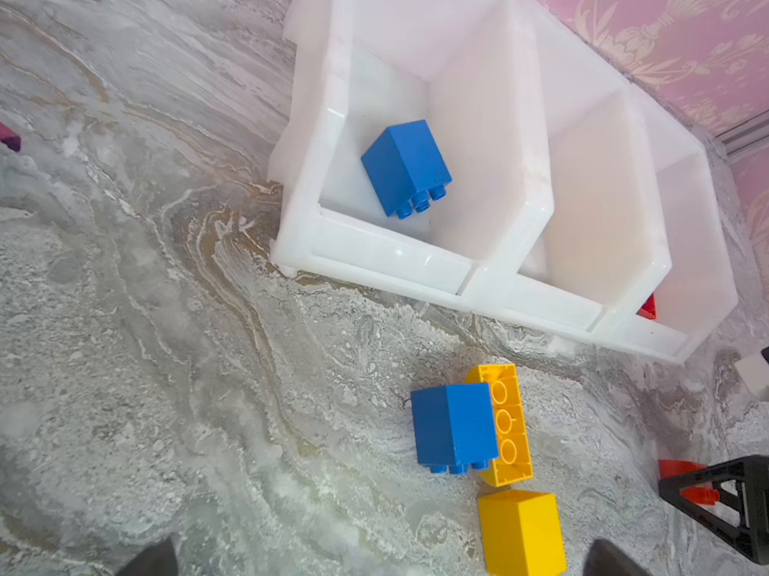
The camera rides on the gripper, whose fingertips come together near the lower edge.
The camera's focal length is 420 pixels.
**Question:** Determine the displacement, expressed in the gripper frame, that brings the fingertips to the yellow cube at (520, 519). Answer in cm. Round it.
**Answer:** 8 centimetres right / 10 centimetres down / 10 centimetres forward

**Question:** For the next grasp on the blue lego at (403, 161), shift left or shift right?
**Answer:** Right

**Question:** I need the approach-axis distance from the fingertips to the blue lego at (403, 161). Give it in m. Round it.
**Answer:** 0.19 metres

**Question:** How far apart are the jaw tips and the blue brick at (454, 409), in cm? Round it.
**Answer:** 13 centimetres

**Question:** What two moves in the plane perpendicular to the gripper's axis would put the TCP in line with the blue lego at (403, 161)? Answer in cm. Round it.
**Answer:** 1 centimetre right / 6 centimetres up

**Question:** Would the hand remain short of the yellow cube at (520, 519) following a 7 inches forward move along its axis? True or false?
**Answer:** False

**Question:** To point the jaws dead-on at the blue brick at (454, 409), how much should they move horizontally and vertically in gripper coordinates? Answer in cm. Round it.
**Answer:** 4 centimetres right / 5 centimetres down

